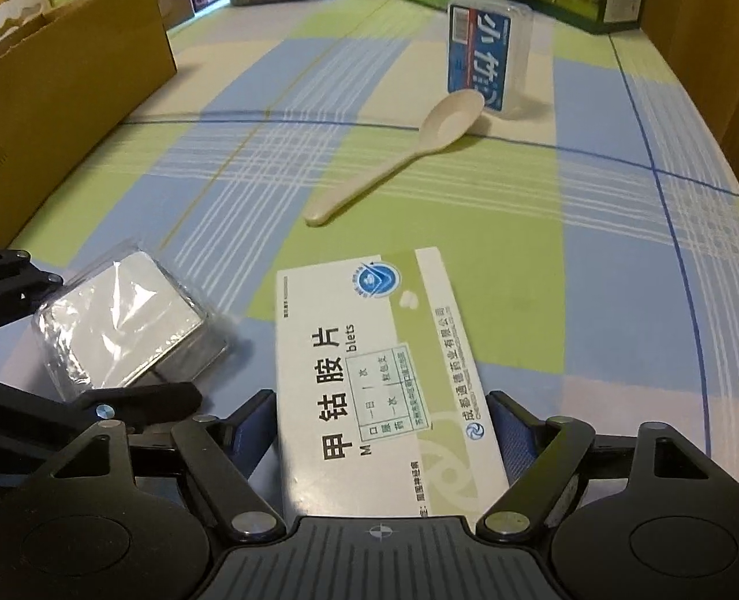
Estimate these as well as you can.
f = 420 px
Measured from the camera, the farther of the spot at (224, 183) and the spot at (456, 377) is the spot at (224, 183).
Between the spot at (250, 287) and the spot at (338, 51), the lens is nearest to the spot at (250, 287).
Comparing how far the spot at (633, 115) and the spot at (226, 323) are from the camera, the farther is the spot at (633, 115).
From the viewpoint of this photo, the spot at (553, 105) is 30.1 cm away.
